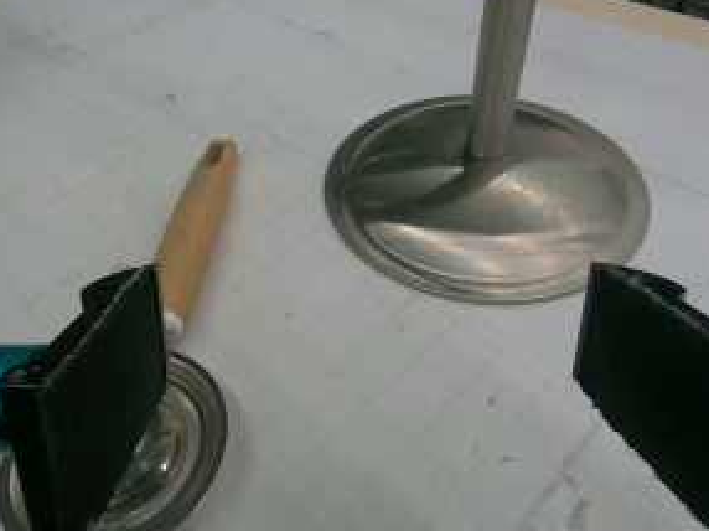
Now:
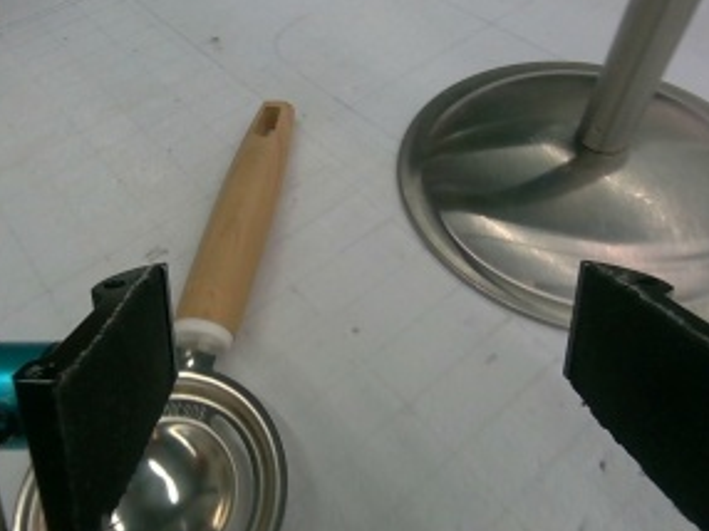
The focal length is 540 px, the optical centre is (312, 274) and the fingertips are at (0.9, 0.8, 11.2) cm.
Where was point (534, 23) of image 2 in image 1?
[439, 66]
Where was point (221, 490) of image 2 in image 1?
[174, 445]
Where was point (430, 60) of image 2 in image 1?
[353, 101]
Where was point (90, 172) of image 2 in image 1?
[62, 208]
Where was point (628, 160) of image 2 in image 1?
[508, 166]
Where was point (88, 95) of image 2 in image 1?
[59, 147]
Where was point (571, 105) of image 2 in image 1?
[462, 126]
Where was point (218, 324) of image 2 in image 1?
[172, 313]
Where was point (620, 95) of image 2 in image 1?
[490, 111]
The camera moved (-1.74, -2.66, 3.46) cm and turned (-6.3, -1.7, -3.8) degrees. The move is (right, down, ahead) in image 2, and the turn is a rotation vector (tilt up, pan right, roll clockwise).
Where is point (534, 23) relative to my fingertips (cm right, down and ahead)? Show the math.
Same point in image 1: (439, 66)
Lens distortion: small
Corrected for the turn = (439, 66) rotated by (6.3, 1.7, 3.8) degrees = (479, 3)
Disparity in x = 479 − 534 = -55 px
Pixels from centre = 479 − 312 = 167 px
Depth = (focal length × move right − pixels from centre × move ahead) ÷ disparity = (540 × (-1.74) − 167 × 3.46) ÷ (-55) = (-939.6 − 577.82) ÷ (-55) = -1517.42 ÷ (-55) = 27.6 cm
Right of the camera = (x − centre x) × depth ÷ focal length = (534 − 312) × 27.6 ÷ 540 = 11.3 cm
Down from the camera = (y − centre y) × depth ÷ focal length = (23 − 274) × 27.6 ÷ 540 = -12.8 cm
From the fingertips = (right, down, depth) − fingertips = (11.3, -12.8, 27.6) − (0.9, 0.8, 11.2) = (10.4, -13.6, 16.4) cm
Between the fingers? no
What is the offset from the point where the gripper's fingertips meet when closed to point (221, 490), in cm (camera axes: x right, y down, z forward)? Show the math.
Same point in image 1: (174, 445)
Lens distortion: small
Corrected for the turn = (174, 445) rotated by (6.3, 1.7, 3.8) degrees = (186, 372)
Disparity in y = 372 − 490 = -118 px
Pixels from centre = 372 − 274 = 98 px
Depth = (focal length × move down − pixels from centre × move ahead) ÷ disparity = (540 × (-2.66) − 98 × 3.46) ÷ (-118) = (-1436.4 − 339.08) ÷ (-118) = -1775.48 ÷ (-118) = 15.0 cm
Right of the camera = (x − centre x) × depth ÷ focal length = (221 − 312) × 15.0 ÷ 540 = -2.5 cm
Down from the camera = (y − centre y) × depth ÷ focal length = (490 − 274) × 15.0 ÷ 540 = 6.0 cm
From the fingertips = (right, down, depth) − fingertips = (-2.5, 6.0, 15.0) − (0.9, 0.8, 11.2) = (-3.4, 5.2, 3.8) cm
Between the fingers? no
